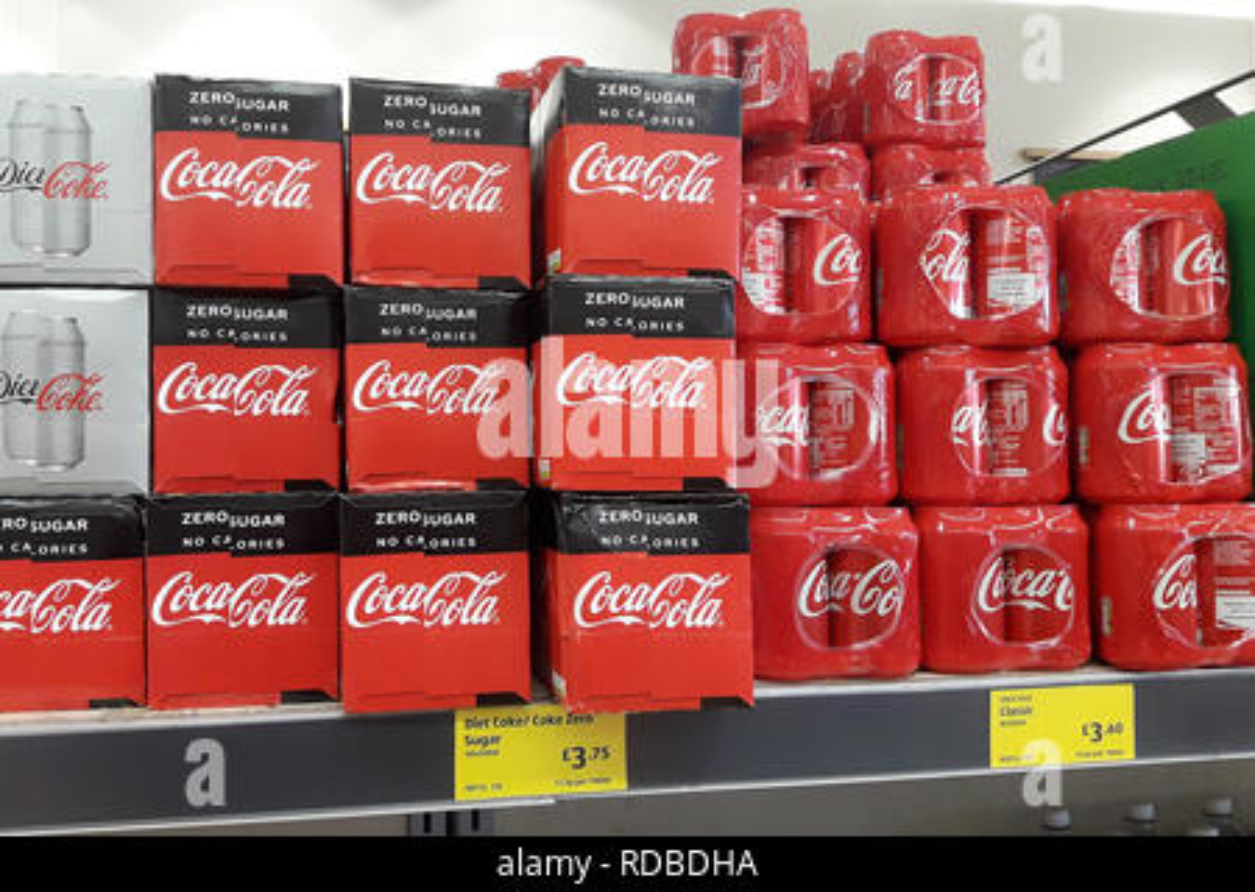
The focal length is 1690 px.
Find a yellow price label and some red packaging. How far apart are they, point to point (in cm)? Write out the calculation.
Yellow price label: pixel (536, 754), depth ≈ 104.2 cm
Red packaging: pixel (433, 600), depth ≈ 102.8 cm
Difference in the image plane ≈ 11.4 cm
Depth difference = 104.2 - 102.8 = 1.4 cm
Distance = √(difference in the image plane² + depth difference²) = √(11.4² + 1.4²) = 11.5 cm
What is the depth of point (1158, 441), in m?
1.15
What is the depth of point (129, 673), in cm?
103.1
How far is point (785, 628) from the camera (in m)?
1.10
